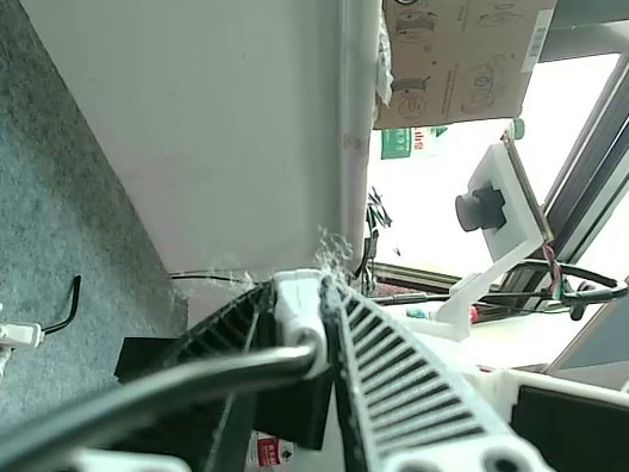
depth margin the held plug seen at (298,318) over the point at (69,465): 41 mm.
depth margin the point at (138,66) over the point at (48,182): 72 mm.
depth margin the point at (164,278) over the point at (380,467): 633 mm.
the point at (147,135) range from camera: 537 mm.
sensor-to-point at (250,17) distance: 442 mm.
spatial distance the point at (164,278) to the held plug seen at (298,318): 627 mm.
